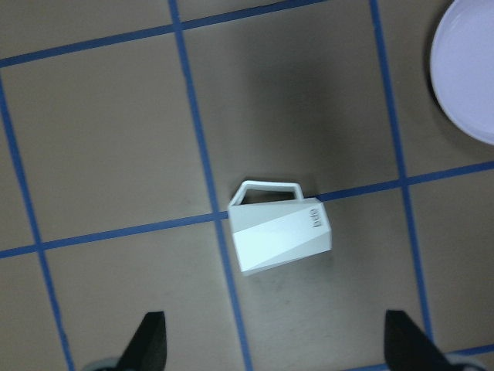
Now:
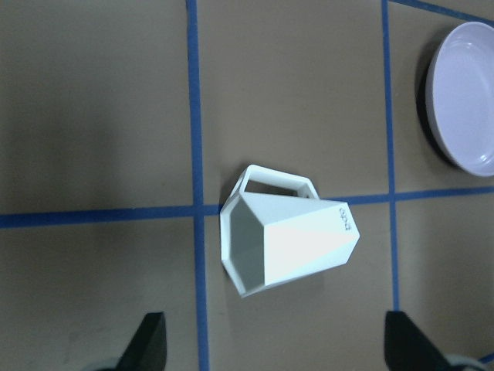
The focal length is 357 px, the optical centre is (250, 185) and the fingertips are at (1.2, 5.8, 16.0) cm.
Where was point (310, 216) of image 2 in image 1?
[279, 220]
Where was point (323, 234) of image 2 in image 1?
[290, 233]
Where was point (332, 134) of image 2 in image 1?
[327, 138]
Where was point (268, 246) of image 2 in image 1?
[241, 246]
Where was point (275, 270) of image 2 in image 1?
[249, 261]
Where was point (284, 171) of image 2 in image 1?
[273, 180]
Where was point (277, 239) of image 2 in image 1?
[248, 241]
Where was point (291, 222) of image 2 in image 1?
[258, 228]
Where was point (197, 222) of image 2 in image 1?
[217, 224]
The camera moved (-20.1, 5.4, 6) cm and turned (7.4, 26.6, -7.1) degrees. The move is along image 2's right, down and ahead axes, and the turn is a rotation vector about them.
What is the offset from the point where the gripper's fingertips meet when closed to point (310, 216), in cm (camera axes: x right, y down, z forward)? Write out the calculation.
In image 1: (279, 220)
Lens distortion: small
With the camera's turn undone = (279, 220) rotated by (-7.4, -26.6, 7.1) degrees = (97, 265)
Shift in x = 97 − 310 = -213 px
Pixels from centre = 97 − 250 = -153 px
Depth = (focal length × move right − pixels from centre × move ahead) ÷ shift = (357 × (-20.1) − (-153) × 6) ÷ (-213) = (-7175.7 − (-918)) ÷ (-213) = -6257.7 ÷ (-213) = 29.4 cm
Right of the camera = (x − centre x) × depth ÷ focal length = (310 − 250) × 29.4 ÷ 357 = 4.9 cm
Down from the camera = (y − centre y) × depth ÷ focal length = (216 − 185) × 29.4 ÷ 357 = 2.6 cm
Offset = (right, down, depth) − fingertips = (4.9, 2.6, 29.4) − (1.2, 5.8, 16.0) = (3.7, -3.2, 13.4) cm
Between the fingers? no
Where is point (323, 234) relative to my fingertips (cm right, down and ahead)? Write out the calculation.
In image 1: (290, 233)
Lens distortion: small
With the camera's turn undone = (290, 233) rotated by (-7.4, -26.6, 7.1) degrees = (107, 280)
Shift in x = 107 − 323 = -216 px
Pixels from centre = 107 − 250 = -143 px
Depth = (focal length × move right − pixels from centre × move ahead) ÷ shift = (357 × (-20.1) − (-143) × 6) ÷ (-216) = (-7175.7 − (-858)) ÷ (-216) = -6317.7 ÷ (-216) = 29.2 cm
Right of the camera = (x − centre x) × depth ÷ focal length = (323 − 250) × 29.2 ÷ 357 = 6.0 cm
Down from the camera = (y − centre y) × depth ÷ focal length = (234 − 185) × 29.2 ÷ 357 = 4.0 cm
Offset = (right, down, depth) − fingertips = (6.0, 4.0, 29.2) − (1.2, 5.8, 16.0) = (4.8, -1.8, 13.2) cm
Between the fingers? no
